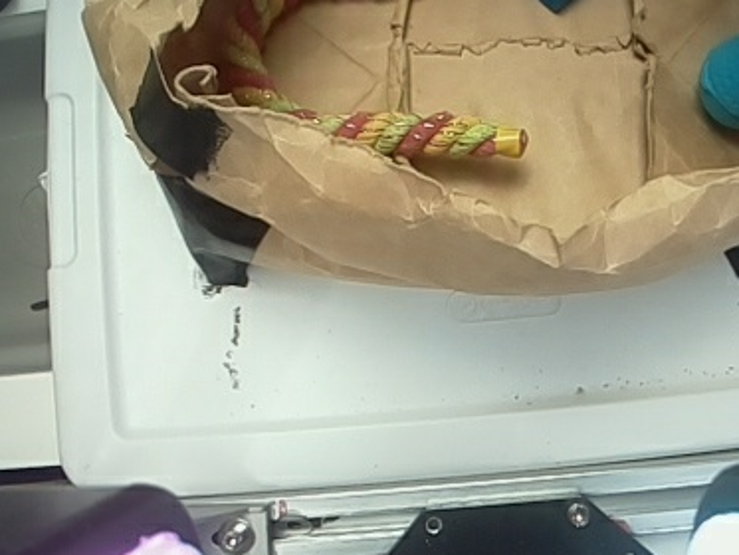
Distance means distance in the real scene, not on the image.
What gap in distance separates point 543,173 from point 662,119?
0.186 feet

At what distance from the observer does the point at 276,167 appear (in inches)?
6.66

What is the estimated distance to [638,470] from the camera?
0.850 ft

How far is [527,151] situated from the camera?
0.278 meters

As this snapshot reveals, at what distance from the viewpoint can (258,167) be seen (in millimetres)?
171

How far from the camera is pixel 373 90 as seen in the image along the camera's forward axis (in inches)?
11.41

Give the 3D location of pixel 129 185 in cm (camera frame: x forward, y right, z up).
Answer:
(30.1, -10.8, 4.1)

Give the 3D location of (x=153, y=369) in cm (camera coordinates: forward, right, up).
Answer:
(28.8, -9.4, -4.0)

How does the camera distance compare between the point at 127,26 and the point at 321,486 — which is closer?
the point at 127,26

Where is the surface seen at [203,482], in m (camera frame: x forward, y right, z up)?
(0.280, -0.071, -0.087)

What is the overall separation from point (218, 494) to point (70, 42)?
22.0 centimetres

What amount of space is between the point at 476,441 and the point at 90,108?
0.754 feet

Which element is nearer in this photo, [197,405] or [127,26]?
[127,26]

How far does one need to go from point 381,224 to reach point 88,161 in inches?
7.66

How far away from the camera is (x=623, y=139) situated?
0.897ft

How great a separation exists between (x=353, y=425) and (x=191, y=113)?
15.3cm

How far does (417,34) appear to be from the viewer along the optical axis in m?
0.292

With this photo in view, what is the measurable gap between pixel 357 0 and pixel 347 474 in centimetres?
20.9

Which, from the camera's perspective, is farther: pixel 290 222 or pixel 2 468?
pixel 2 468

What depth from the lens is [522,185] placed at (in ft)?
0.906

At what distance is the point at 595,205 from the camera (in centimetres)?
27.1
